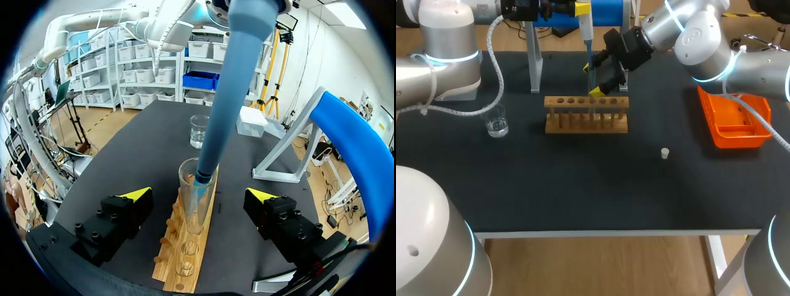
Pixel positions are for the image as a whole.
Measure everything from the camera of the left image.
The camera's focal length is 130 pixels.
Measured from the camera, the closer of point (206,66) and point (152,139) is point (152,139).
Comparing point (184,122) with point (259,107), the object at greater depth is point (259,107).
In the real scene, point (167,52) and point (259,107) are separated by 1.5 m, point to point.
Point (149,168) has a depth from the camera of 0.3 m.
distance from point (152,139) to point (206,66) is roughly 2.0 m
